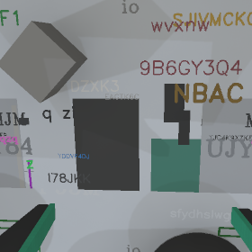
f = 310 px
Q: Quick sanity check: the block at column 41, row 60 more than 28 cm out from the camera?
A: no
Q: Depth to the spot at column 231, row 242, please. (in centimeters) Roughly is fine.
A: 20
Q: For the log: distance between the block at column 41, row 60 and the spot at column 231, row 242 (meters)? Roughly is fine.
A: 0.16
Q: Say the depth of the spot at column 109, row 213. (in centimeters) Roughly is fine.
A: 20
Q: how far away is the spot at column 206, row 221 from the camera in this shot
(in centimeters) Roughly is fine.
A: 20
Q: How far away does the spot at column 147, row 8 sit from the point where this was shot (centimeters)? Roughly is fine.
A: 17
